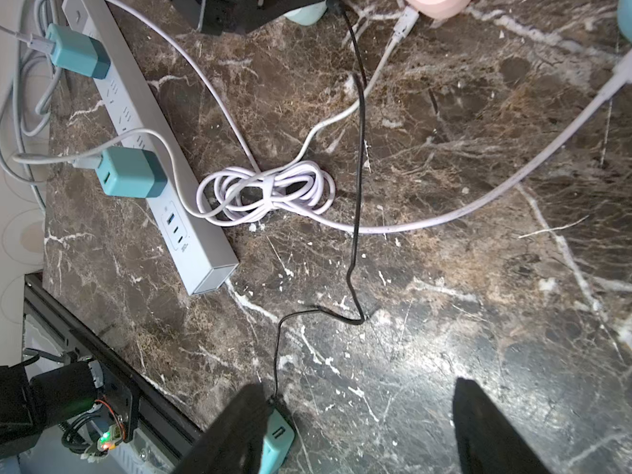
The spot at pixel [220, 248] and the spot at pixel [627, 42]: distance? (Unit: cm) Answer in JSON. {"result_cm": 32.1}
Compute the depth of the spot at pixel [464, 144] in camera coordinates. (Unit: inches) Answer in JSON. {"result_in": 7.5}
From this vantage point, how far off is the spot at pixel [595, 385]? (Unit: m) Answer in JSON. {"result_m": 0.159}
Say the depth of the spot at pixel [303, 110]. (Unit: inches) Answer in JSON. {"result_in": 10.5}
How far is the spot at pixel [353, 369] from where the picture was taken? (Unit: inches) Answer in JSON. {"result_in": 10.0}
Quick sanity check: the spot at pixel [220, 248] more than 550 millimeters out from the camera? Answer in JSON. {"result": false}
